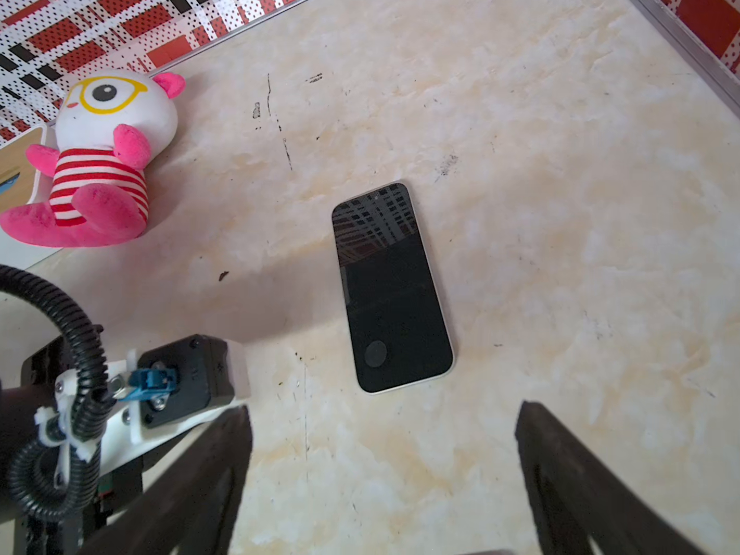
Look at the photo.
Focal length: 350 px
[INFO] width of the phone: 7.0 cm
[INFO] est. length of the phone: 15.0 cm
[INFO] deeper of the phone and the pink plush toy: The pink plush toy
